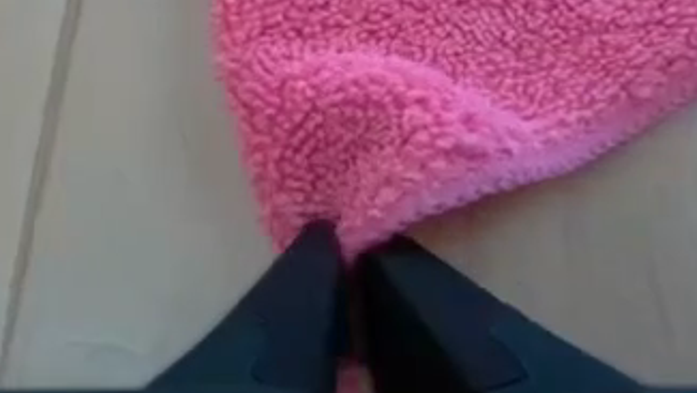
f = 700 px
What's the distance from my viewpoint to the point at (86, 20)?
Answer: 12.3 centimetres
I want to know how far the point at (393, 18) is from the camera.
Answer: 11.5 centimetres
Say which is more distant from the camera: the point at (20, 11) or the point at (451, 190).
Answer: the point at (20, 11)
I want to know how far the point at (631, 185) is from the camera.
Answer: 11.4 centimetres
I want to know how far the point at (307, 119) is from the camera.
Answer: 10.6 centimetres
